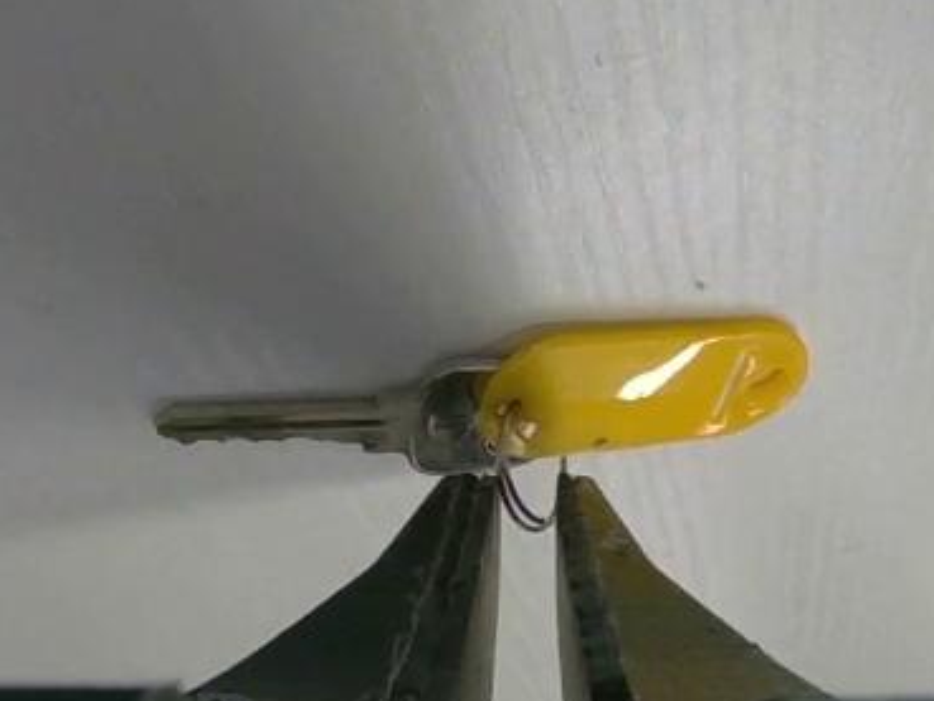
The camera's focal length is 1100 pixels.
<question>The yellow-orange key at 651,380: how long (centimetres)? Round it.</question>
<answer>5</answer>
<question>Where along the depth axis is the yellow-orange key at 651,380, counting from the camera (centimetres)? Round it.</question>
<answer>15</answer>
